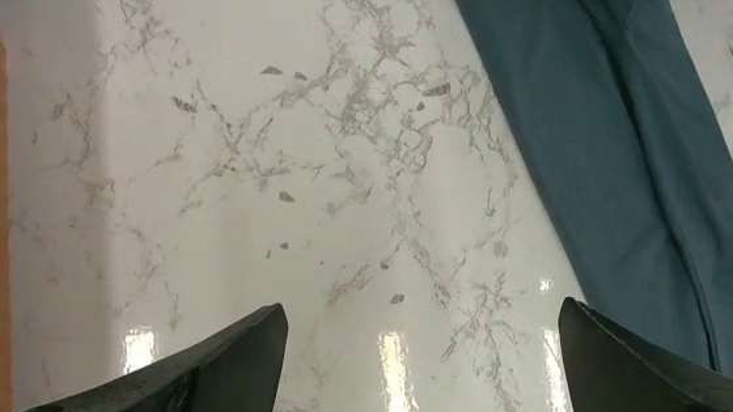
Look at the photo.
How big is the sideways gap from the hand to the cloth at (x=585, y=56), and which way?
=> 14.7 cm right
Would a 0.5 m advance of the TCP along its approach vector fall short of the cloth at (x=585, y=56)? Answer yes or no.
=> no
